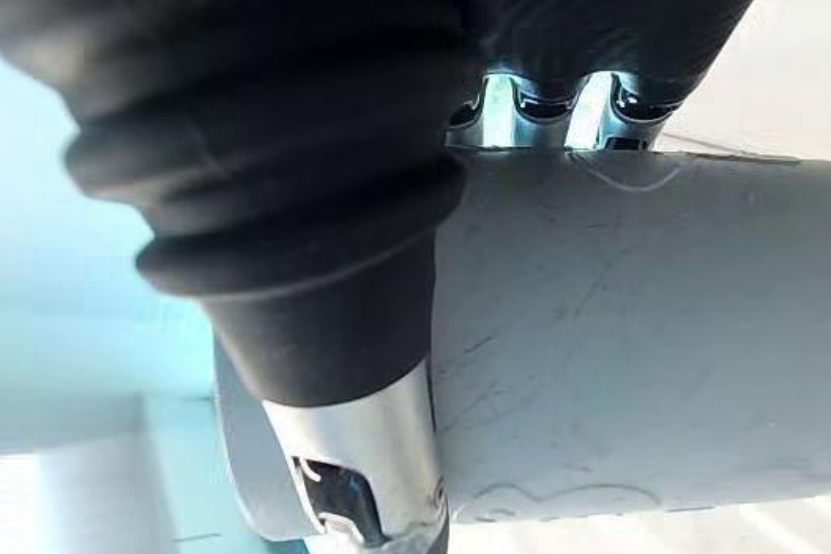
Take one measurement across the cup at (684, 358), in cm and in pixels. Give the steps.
Real size: about 7.3 cm
Edges: (684, 153), (684, 509)
Size in pixels = 509 - 153 = 356 px
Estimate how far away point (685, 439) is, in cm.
9.0
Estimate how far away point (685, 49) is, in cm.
7.4
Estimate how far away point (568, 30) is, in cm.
6.4
